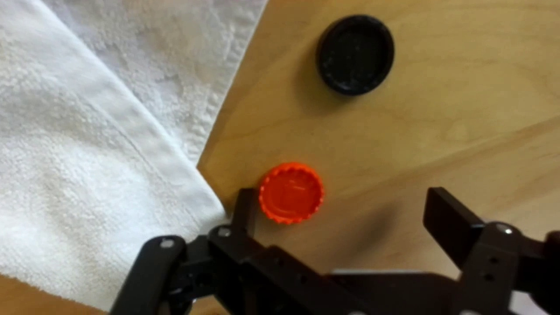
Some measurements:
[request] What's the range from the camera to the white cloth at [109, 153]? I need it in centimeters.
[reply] Close to 12.7 centimeters.
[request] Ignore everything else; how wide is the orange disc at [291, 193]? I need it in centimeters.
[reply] About 3.1 centimeters, judging by the image.
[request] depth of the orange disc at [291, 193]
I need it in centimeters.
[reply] It's roughly 15.3 centimeters from the lens.
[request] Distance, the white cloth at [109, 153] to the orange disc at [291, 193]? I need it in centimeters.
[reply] About 7.9 centimeters, straight-line.
